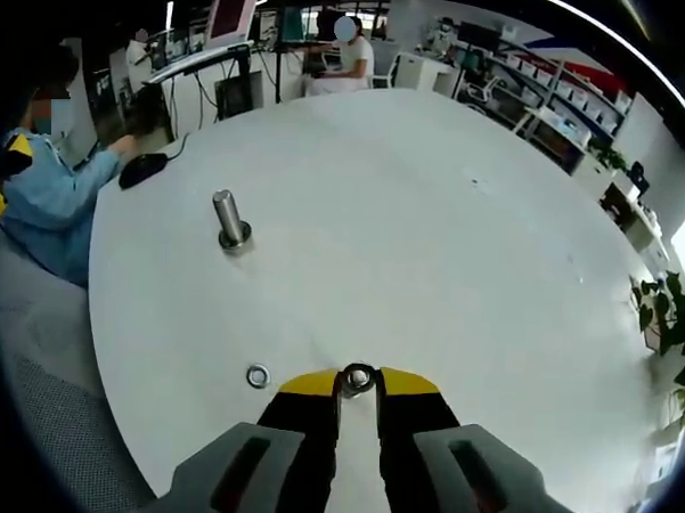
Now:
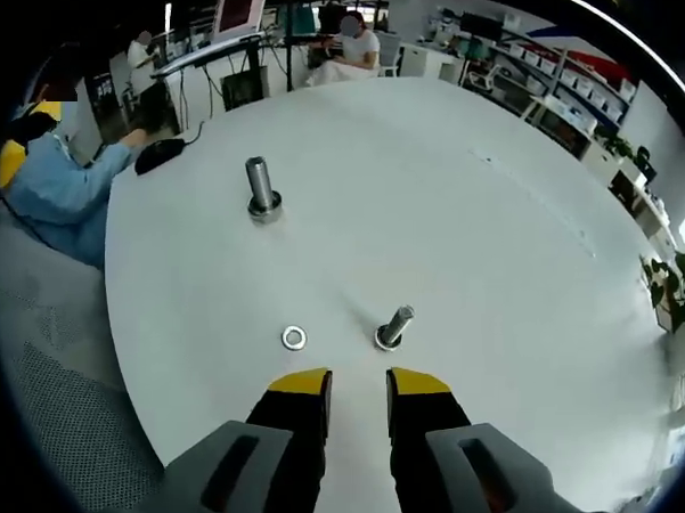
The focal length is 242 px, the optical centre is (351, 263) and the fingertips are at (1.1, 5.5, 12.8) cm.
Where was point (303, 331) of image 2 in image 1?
[267, 370]
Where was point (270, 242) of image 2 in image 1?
[240, 275]
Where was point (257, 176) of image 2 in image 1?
[224, 210]
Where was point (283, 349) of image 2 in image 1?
[248, 385]
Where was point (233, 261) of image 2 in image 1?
[204, 294]
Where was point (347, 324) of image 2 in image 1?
[312, 363]
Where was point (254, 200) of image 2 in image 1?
[224, 232]
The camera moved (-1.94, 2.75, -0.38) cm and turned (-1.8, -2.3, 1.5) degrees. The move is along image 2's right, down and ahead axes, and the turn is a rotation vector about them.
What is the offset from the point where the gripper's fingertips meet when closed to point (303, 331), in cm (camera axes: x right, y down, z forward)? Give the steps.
Same point in image 1: (267, 370)
Lens distortion: too large to triangulate
Estimated depth ≈ 17.5 cm
Right of the camera ≈ -3.6 cm
Down from the camera ≈ 5.1 cm
Offset = (right, down, depth) − fingertips = (-3.6, 5.1, 17.5) − (1.1, 5.5, 12.8) = (-4.7, -0.4, 4.7) cm
Between the fingers? no
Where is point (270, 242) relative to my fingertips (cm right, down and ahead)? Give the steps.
Same point in image 1: (240, 275)
Lens distortion: too large to triangulate
Estimated depth ≈ 22.1 cm
Right of the camera ≈ -7.7 cm
Down from the camera ≈ -2.0 cm
Offset = (right, down, depth) − fingertips = (-7.7, -2.0, 22.1) − (1.1, 5.5, 12.8) = (-8.8, -7.5, 9.3) cm
Between the fingers? no
